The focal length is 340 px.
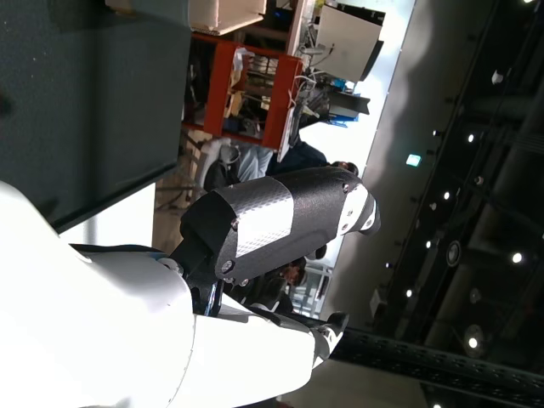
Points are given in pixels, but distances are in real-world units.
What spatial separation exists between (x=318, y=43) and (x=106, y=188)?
188.5 cm

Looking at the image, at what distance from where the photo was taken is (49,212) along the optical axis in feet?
0.865

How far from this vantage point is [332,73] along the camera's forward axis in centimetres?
206.1

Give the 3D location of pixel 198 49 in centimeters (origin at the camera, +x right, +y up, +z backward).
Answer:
(-34.4, 70.6, -149.9)

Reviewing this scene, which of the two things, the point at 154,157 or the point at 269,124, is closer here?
the point at 154,157

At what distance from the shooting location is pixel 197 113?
63.00 inches

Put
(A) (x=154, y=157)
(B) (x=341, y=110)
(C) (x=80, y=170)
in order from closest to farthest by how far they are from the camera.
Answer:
(C) (x=80, y=170) → (A) (x=154, y=157) → (B) (x=341, y=110)

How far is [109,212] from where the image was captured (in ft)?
1.155

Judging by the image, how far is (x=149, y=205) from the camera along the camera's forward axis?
44.8cm

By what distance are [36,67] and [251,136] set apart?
58.63 inches

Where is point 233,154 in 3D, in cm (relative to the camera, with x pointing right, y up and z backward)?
(-23.6, 29.6, -190.7)

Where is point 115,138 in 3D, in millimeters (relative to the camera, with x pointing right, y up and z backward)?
(-158, 68, -330)

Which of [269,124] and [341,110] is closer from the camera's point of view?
[269,124]

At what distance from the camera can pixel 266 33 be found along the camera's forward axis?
1.967m

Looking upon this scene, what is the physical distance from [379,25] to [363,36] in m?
0.105

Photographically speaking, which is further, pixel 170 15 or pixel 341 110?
pixel 341 110

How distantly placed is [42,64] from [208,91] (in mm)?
1426

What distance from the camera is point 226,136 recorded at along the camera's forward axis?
161.5 centimetres

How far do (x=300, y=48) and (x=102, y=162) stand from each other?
1.815 meters

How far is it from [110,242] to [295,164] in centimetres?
276.8

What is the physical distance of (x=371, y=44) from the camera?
1.797m

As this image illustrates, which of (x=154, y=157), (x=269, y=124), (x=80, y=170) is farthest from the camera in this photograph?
(x=269, y=124)

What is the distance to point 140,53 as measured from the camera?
1.116 feet
